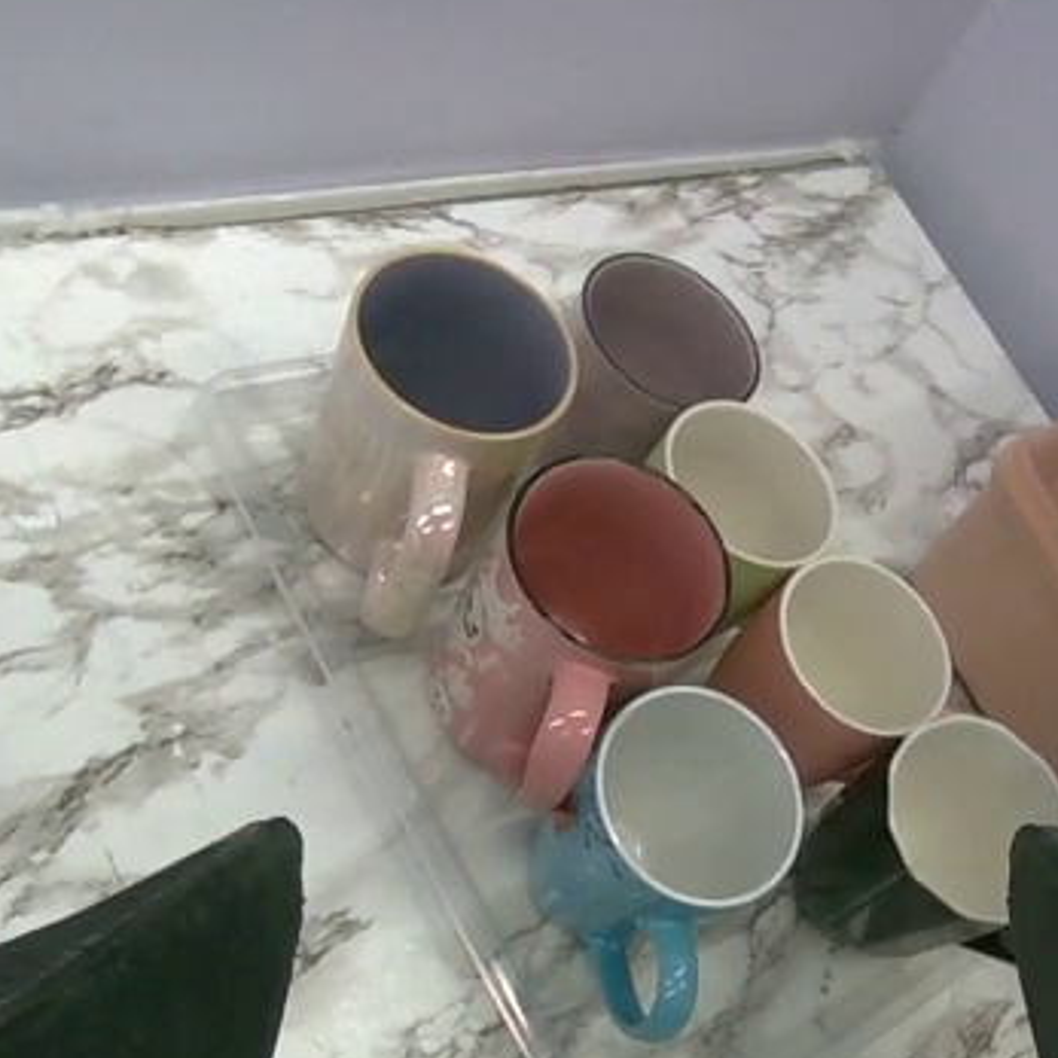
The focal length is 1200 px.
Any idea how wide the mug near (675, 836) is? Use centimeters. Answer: 6.7 centimetres
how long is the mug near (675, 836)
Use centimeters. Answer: 11.0 centimetres
